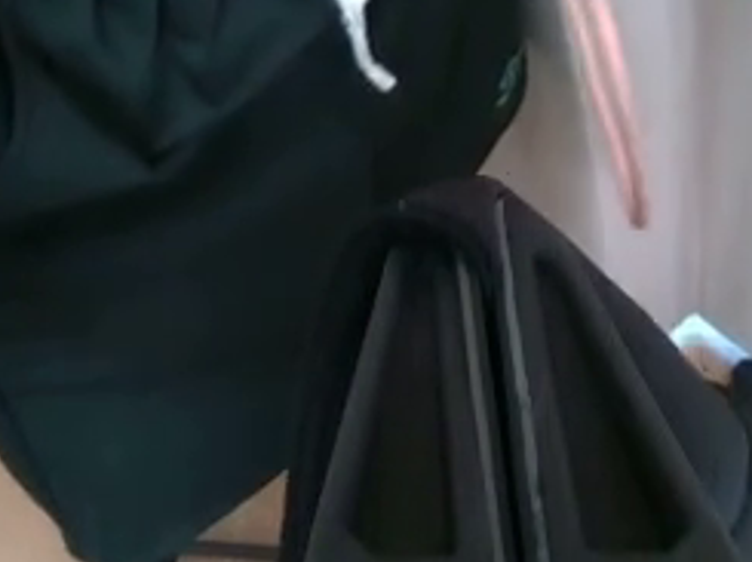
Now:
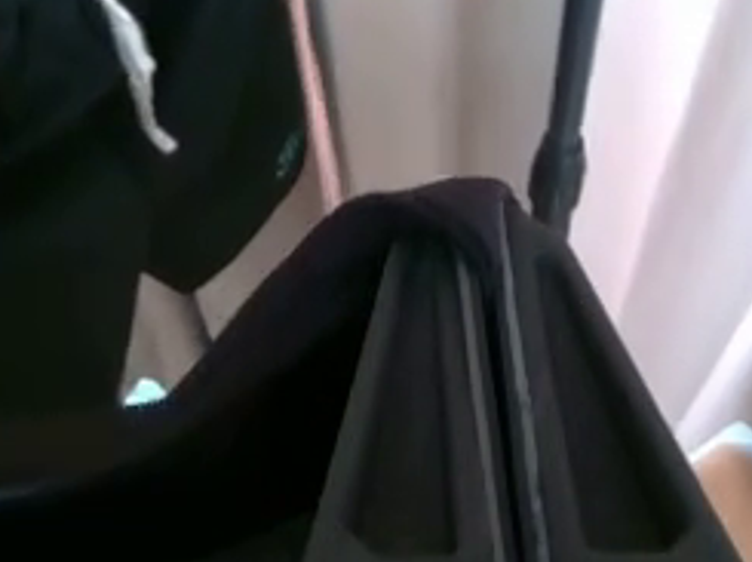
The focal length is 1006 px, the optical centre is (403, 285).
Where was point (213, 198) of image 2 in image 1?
[433, 137]
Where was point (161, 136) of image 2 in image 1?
[377, 73]
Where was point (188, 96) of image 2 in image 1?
[402, 22]
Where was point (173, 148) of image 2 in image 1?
[391, 85]
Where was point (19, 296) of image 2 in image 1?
[247, 260]
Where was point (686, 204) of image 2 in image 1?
out of view
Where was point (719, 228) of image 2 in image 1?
out of view
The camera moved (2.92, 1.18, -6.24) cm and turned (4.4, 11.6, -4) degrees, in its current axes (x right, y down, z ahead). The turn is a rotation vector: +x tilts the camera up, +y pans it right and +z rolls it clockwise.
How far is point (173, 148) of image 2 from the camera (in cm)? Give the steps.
In image 1: (391, 85)
Lens distortion: small
Corrected for the turn = (391, 85) rotated by (-4.4, -11.6, 4) degrees = (197, 153)
Shift in x = 197 - 173 = 24 px
Pixels from centre = 197 - 403 = -206 px
Depth = (focal length × move right - pixels from centre × move ahead) / shift = (1006 × 2.92 - (-206) × (-6.24)) / 24 = (2937.52 - 1285.44) / 24 = 1652.08 / 24 = 68.8 cm
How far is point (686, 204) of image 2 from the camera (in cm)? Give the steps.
In image 1: out of view, so can't triangulate
Depth ≈ 100.1 cm
